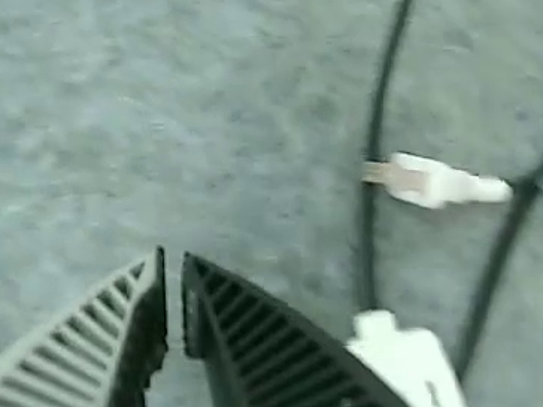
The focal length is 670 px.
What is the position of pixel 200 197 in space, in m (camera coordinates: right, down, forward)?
(-0.022, -0.002, 0.210)

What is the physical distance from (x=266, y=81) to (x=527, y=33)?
116 mm

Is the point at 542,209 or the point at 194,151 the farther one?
the point at 542,209

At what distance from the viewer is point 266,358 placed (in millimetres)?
103

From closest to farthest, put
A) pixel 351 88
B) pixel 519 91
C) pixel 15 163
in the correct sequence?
1. pixel 15 163
2. pixel 351 88
3. pixel 519 91

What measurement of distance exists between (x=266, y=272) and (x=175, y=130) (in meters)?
0.05

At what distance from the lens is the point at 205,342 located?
115 millimetres

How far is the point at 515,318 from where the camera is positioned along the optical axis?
0.23 metres

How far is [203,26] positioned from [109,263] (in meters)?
0.09

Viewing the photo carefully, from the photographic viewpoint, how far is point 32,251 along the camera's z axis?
189 mm

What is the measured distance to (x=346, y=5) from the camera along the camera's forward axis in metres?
0.25

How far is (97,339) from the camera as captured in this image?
0.10 meters

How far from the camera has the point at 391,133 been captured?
23.9cm

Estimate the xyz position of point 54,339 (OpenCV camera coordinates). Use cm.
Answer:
(-3.2, 2.0, 10.1)

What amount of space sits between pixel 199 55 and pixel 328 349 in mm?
146

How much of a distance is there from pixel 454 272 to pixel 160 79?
11.6cm

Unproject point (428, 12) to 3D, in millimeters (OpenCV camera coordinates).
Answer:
(61, -74, 260)

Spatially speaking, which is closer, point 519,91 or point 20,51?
point 20,51

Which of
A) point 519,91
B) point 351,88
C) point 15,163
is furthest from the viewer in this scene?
point 519,91

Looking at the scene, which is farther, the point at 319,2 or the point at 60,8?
the point at 319,2

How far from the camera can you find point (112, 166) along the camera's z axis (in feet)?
0.67

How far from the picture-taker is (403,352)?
7.66 inches

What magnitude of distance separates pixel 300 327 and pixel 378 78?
155 mm
